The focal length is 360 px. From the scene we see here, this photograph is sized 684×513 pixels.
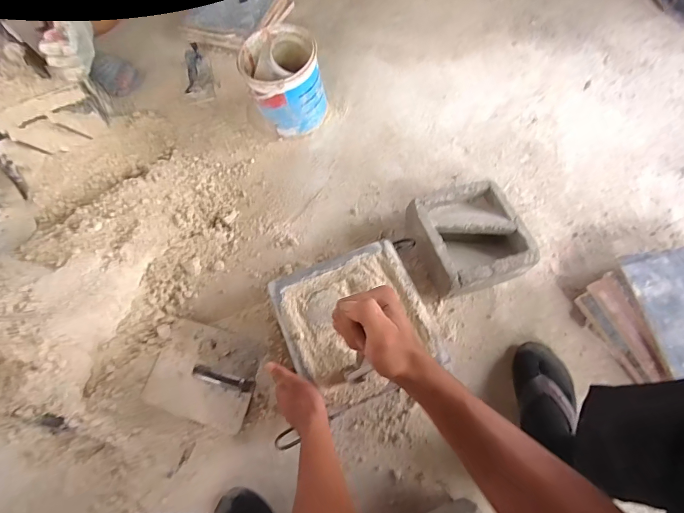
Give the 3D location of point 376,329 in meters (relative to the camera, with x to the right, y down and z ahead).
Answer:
(0.030, 0.062, 0.312)

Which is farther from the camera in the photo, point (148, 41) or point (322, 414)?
point (148, 41)

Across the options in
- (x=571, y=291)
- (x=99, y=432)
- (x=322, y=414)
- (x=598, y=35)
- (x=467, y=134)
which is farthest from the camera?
(x=598, y=35)

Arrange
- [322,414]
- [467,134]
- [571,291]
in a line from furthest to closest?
[467,134] > [571,291] > [322,414]

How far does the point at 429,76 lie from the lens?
3.173 ft

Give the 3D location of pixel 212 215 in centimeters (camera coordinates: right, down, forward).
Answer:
(-29.6, -9.4, 83.2)

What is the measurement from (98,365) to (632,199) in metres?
1.194

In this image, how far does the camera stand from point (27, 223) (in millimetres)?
825

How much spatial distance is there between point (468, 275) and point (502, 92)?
569 millimetres

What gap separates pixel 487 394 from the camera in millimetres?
679

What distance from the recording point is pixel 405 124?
91.8cm

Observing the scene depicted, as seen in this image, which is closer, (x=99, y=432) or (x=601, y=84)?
(x=99, y=432)

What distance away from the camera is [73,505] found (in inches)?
24.14

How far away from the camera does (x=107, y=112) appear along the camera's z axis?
34.12 inches

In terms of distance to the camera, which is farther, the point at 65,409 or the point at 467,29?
the point at 467,29

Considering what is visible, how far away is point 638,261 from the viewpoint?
67.8 cm

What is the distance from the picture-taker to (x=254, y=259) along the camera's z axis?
78.9 centimetres

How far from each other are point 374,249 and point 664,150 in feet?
2.648

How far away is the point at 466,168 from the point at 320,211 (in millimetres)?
374

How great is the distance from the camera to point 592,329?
700 mm

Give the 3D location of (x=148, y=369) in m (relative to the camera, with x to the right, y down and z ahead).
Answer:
(-0.372, 0.217, 0.698)

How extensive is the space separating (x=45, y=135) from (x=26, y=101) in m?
0.074

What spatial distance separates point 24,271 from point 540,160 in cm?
111.5
